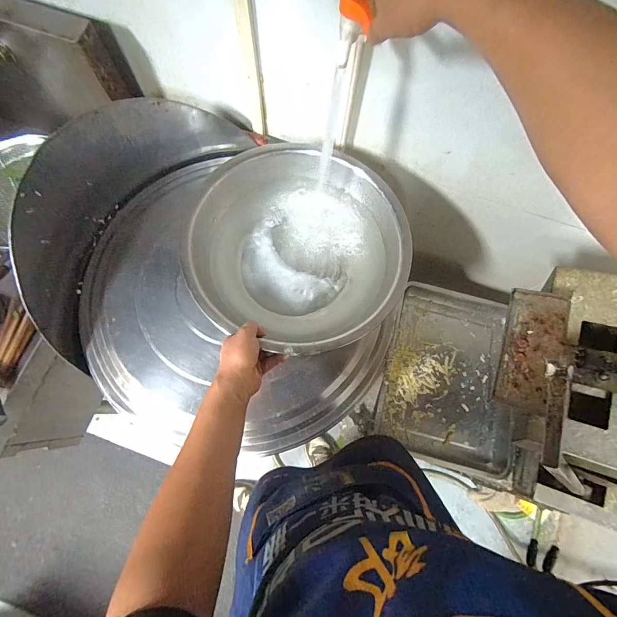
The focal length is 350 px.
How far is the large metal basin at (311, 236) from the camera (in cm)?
63.2
